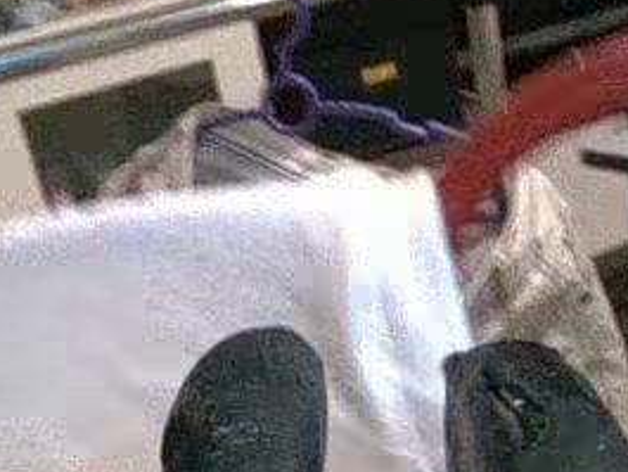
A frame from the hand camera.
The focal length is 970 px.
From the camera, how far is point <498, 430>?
Somewhere near 7.9 centimetres.
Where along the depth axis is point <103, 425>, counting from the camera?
Depth: 15.1 centimetres.
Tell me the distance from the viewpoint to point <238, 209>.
Close to 13.1 centimetres.
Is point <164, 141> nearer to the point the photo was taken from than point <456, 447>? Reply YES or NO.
NO
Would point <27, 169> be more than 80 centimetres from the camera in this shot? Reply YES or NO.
YES
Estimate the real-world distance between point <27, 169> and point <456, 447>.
It's about 101.0 centimetres.
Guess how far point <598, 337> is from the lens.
About 66.6 centimetres.
